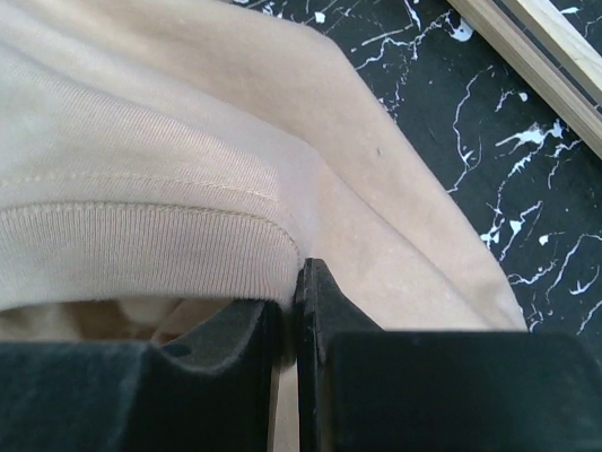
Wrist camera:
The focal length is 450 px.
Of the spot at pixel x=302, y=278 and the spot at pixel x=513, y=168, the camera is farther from the spot at pixel x=513, y=168.
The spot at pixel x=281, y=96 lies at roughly 19 cm from the camera.
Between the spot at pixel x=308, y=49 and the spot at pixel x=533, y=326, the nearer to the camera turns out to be the spot at pixel x=308, y=49.
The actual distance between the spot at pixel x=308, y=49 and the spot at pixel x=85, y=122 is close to 11 cm.
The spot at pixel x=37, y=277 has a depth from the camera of 11 cm.
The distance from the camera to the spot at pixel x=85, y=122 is 11 cm.
